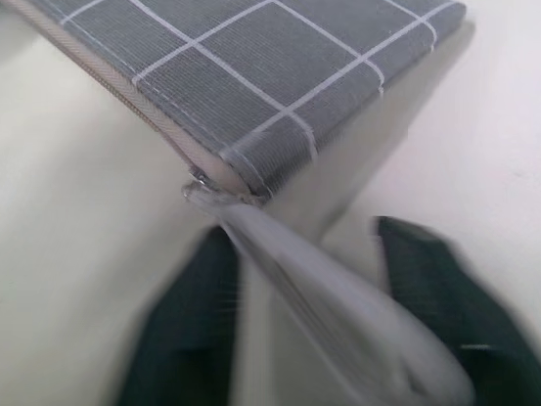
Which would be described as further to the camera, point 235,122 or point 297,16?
point 297,16

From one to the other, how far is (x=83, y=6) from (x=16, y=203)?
7.5 cm

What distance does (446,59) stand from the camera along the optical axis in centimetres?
15.3

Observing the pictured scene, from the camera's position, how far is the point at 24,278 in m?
0.124

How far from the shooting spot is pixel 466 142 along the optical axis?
5.14 inches

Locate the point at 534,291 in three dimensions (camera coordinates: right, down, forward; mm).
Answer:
(71, 24, 101)

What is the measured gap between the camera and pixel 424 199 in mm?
121

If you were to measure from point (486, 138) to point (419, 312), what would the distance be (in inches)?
3.46

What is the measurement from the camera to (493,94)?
14.0 cm

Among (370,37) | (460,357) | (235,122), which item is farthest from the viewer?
(370,37)

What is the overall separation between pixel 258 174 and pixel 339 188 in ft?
0.124

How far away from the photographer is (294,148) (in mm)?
95

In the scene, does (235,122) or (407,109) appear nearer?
(235,122)

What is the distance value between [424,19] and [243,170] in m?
0.096

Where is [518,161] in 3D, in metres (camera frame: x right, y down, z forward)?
(0.081, -0.013, 0.124)

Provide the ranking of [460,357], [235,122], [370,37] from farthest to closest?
[370,37] > [235,122] > [460,357]

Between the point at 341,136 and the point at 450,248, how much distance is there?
43 mm

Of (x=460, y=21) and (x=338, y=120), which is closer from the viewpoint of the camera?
(x=338, y=120)

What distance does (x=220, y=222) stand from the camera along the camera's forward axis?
87mm

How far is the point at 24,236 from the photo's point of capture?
13.4cm

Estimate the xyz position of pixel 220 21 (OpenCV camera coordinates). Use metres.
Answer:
(-0.016, -0.057, 0.121)

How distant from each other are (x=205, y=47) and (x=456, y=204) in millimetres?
90

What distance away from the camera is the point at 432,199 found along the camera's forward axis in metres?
0.120
